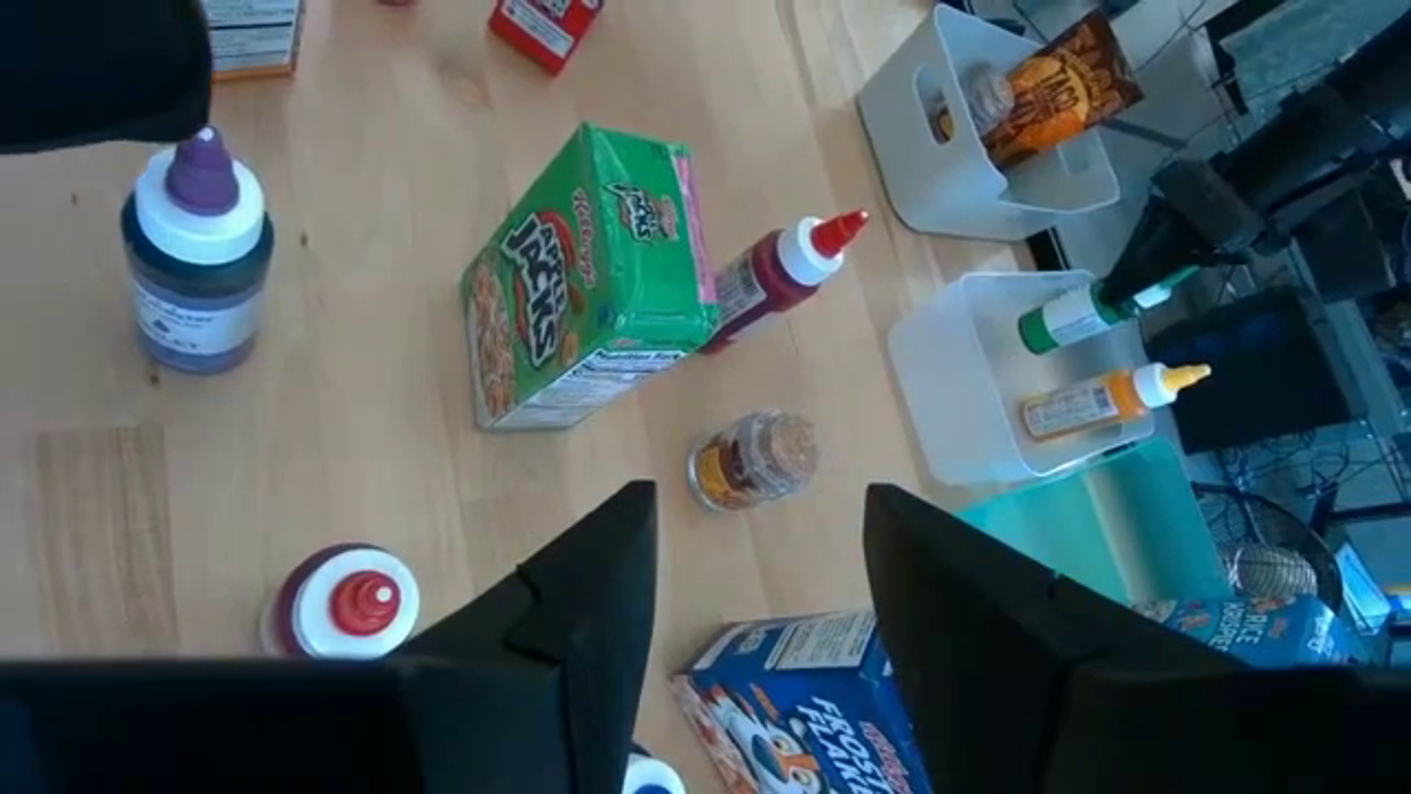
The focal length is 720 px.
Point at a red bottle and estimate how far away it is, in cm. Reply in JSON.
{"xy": [777, 274], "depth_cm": 31.9}
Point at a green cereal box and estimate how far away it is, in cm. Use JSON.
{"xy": [585, 283], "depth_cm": 22.7}
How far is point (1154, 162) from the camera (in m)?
3.32
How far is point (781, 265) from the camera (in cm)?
31.7
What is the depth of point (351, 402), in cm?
27.6
